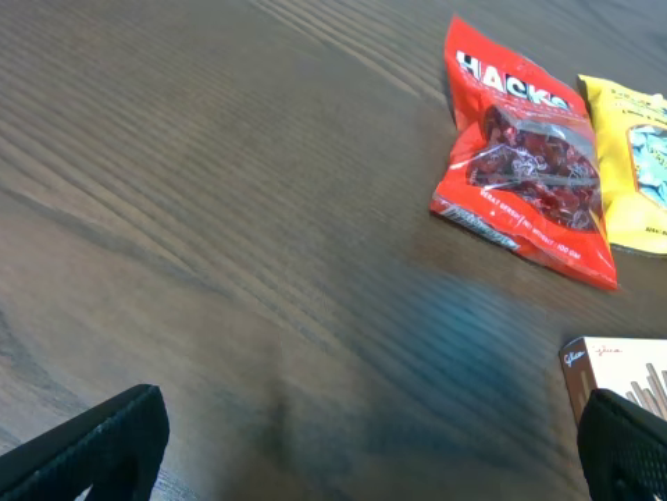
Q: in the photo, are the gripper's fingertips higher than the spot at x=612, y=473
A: Yes
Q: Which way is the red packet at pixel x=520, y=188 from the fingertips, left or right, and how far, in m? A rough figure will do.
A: Right by 0.08m
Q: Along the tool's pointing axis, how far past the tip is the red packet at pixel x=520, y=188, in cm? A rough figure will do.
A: 15cm
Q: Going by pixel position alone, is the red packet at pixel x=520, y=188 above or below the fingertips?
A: Above
